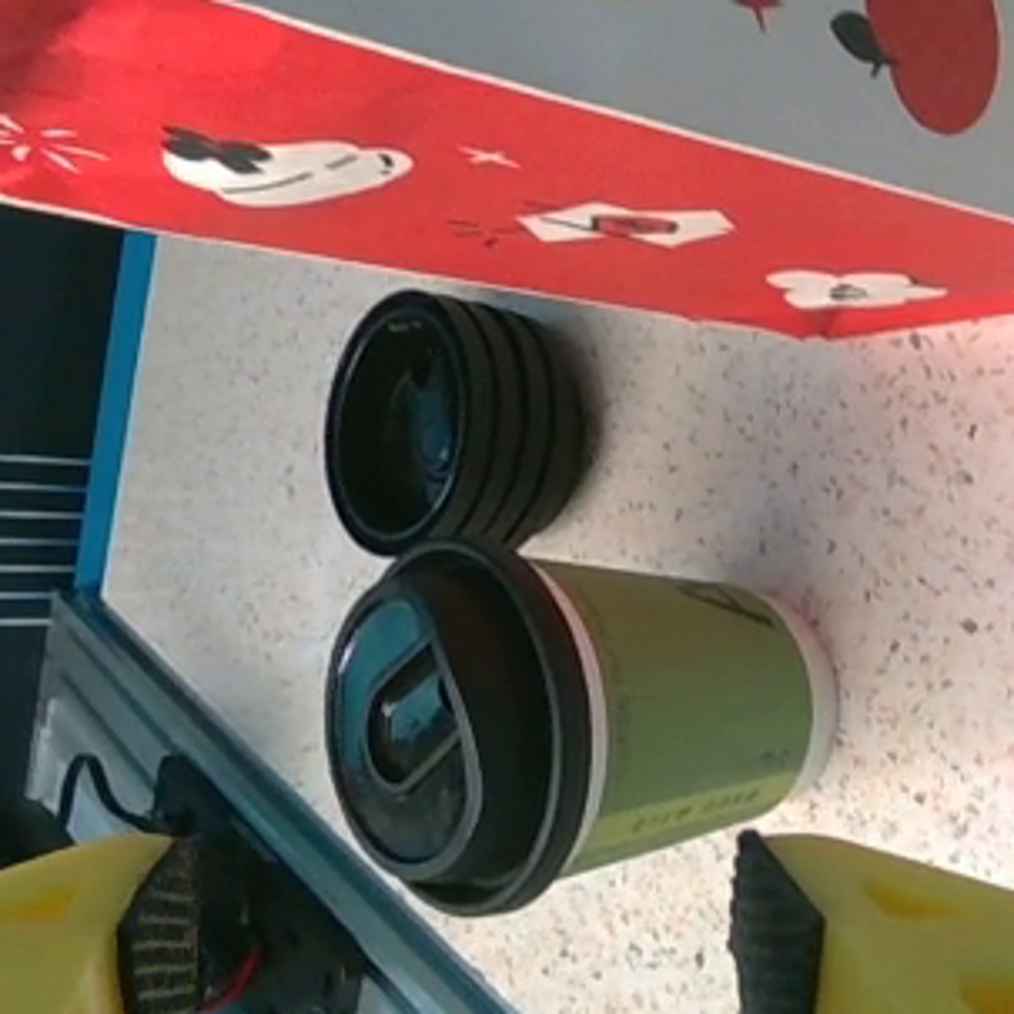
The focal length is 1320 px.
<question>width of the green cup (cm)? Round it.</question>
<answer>A gripper closing on the green cup needs an opening of about 8 cm.</answer>
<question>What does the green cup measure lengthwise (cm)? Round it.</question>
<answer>Along its longest axis, the green cup measures 13 cm.</answer>
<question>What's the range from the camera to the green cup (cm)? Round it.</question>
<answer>The green cup has a depth from the camera of 29 cm.</answer>
